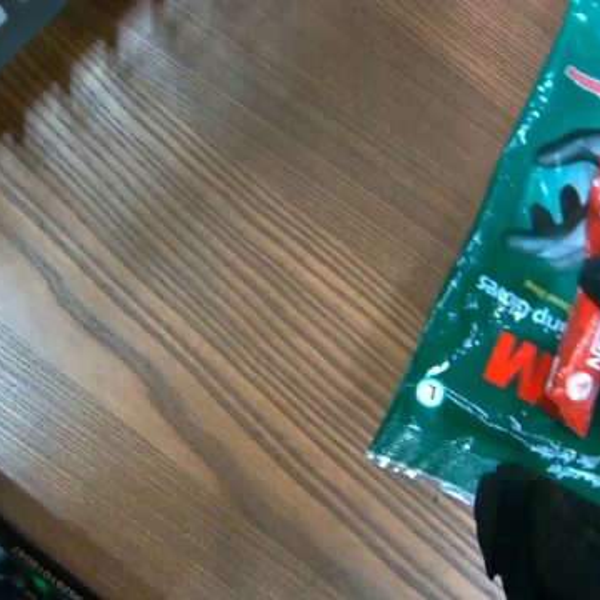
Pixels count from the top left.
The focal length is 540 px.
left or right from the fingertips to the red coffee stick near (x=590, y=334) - Right
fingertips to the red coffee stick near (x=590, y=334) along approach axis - 16.6cm
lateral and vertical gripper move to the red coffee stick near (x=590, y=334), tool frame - 18.2cm right, 6.2cm down
